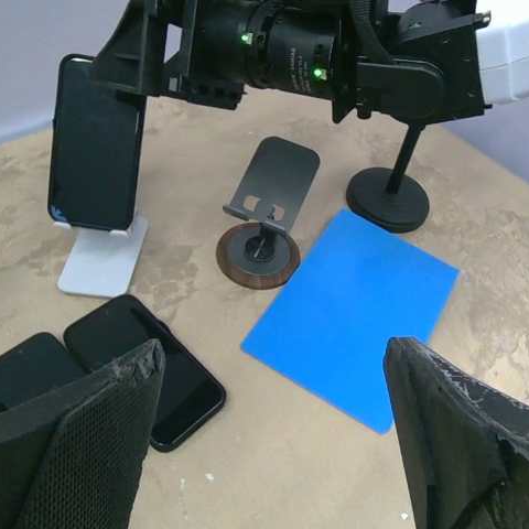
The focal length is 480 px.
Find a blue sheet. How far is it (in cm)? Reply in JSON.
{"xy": [365, 292], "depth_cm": 52.3}
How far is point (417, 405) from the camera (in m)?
0.129
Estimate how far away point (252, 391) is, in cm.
43.5
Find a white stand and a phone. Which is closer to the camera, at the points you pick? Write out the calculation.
White stand: at (96, 276), depth ≈ 46.9 cm
Phone: at (98, 118), depth ≈ 41.8 cm
Comparison: 41.8 < 46.9
Answer: phone
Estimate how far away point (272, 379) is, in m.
0.446
